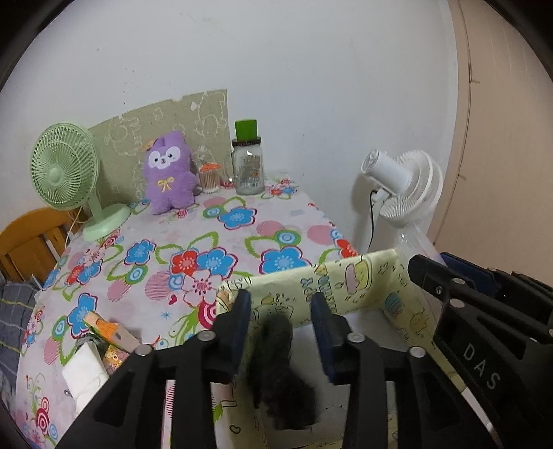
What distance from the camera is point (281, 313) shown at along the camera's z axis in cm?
20.0

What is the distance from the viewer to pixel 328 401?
158mm

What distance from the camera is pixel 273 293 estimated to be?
18.3cm

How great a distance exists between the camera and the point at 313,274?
18.3cm

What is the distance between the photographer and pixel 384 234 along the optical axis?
1009 millimetres

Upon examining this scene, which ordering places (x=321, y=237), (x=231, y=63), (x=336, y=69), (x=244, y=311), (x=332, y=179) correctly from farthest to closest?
1. (x=332, y=179)
2. (x=336, y=69)
3. (x=231, y=63)
4. (x=321, y=237)
5. (x=244, y=311)

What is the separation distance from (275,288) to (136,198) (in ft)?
2.047

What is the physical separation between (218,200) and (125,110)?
1.352ft

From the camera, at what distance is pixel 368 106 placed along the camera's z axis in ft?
1.954

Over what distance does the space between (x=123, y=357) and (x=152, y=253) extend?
0.745 ft

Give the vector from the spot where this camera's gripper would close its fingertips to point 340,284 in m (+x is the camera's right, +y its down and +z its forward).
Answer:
(0.060, 0.007, 0.067)

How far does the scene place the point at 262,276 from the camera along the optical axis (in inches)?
6.90

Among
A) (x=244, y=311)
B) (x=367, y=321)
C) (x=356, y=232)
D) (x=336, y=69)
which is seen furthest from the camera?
(x=356, y=232)

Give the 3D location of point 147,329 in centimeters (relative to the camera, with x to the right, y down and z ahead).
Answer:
(-17.9, 12.0, 23.2)

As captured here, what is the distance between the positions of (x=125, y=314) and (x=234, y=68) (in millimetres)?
631

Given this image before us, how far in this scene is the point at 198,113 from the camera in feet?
1.609

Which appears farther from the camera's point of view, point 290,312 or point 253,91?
point 253,91

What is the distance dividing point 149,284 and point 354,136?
2.438 feet

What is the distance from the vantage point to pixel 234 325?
8.8 centimetres

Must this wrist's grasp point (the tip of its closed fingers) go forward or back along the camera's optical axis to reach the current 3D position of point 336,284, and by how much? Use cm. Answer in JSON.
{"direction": "forward", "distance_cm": 6.6}

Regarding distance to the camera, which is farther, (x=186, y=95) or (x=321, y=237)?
(x=186, y=95)

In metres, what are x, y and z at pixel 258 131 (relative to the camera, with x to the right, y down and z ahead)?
(-0.060, -0.328, 0.573)

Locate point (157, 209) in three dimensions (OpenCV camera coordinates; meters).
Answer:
(-0.305, -0.080, 0.469)

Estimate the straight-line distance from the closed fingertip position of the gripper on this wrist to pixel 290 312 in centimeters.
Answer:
8.0

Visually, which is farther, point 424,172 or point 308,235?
point 424,172

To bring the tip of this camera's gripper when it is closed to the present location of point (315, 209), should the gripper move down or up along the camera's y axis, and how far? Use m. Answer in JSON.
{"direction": "up", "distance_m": 0.105}

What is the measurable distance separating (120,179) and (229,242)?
1.544 ft
